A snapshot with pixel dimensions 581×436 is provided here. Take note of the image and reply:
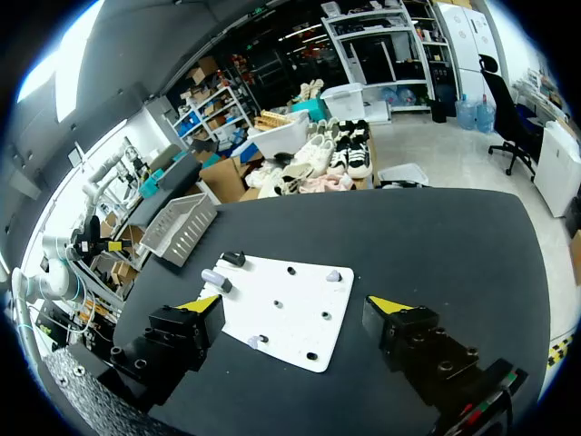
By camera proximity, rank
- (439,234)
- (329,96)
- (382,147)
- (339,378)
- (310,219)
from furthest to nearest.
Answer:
(382,147), (329,96), (310,219), (439,234), (339,378)

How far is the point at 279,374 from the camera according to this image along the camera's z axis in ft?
0.696

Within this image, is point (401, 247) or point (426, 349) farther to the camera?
point (401, 247)

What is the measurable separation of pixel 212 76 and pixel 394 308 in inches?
162.70

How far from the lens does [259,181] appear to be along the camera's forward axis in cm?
107.7

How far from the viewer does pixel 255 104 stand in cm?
303.4

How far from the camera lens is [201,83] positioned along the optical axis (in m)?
2.677

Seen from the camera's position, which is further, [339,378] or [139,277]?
[139,277]

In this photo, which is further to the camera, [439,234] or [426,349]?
[439,234]

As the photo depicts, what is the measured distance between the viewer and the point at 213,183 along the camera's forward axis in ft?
5.521

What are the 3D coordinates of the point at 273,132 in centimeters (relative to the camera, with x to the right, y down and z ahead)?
(-13.4, -61.9, 112.2)

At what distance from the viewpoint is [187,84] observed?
311.1 centimetres

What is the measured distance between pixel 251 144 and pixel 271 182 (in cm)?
143.8

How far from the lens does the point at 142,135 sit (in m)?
3.216

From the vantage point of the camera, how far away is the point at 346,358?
0.198m

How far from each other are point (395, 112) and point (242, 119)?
280.0 cm

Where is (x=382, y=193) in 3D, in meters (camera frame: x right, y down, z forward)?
(0.180, -0.070, 0.359)

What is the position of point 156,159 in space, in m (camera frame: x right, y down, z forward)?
(-2.566, -1.280, 2.722)

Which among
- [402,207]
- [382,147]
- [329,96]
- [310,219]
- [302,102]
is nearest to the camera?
[402,207]

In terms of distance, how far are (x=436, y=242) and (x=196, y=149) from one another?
4.676 meters

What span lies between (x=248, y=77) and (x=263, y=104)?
65.7cm

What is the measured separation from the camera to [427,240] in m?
0.254

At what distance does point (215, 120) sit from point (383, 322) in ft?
14.058
